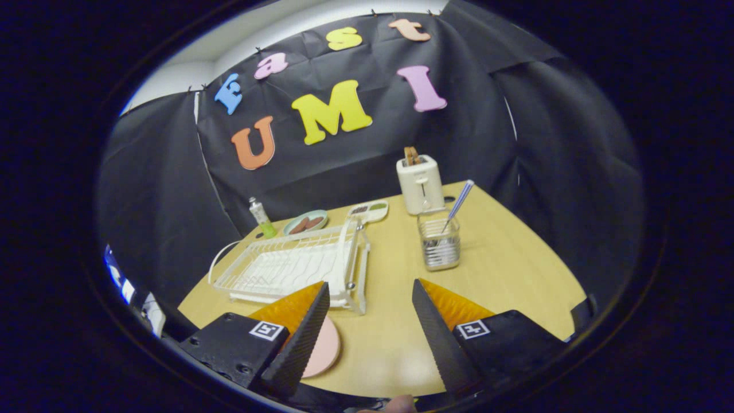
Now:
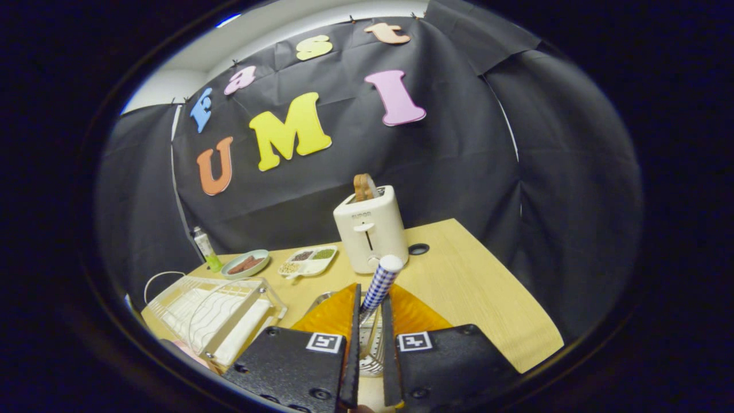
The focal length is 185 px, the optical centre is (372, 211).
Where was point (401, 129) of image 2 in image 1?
[428, 113]
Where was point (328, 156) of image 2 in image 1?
[369, 133]
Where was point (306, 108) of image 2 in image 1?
[348, 93]
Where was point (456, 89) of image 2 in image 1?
[469, 83]
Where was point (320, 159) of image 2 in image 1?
[362, 135]
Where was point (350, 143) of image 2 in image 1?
[388, 122]
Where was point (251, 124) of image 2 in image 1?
[293, 105]
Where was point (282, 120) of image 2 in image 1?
[325, 102]
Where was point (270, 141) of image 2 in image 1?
[315, 119]
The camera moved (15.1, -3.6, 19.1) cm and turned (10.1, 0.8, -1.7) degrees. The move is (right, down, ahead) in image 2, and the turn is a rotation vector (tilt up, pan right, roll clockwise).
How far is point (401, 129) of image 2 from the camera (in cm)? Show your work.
In image 1: (428, 113)
Lens distortion: too large to triangulate
Depth by eye: about 58.4 cm
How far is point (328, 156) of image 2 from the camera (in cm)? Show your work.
In image 1: (369, 133)
Lens distortion: too large to triangulate
Depth by eye: about 62.0 cm
